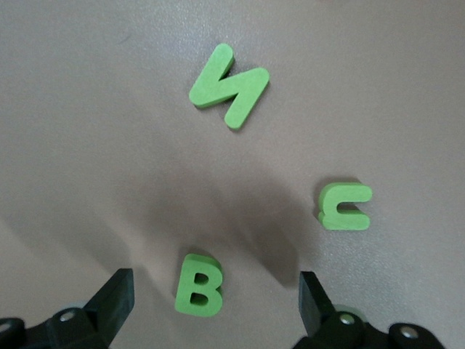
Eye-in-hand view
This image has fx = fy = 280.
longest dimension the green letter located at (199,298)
approximately 3.3 centimeters

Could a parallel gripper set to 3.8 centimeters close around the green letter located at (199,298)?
yep

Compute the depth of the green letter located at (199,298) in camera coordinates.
approximately 15.6 centimeters

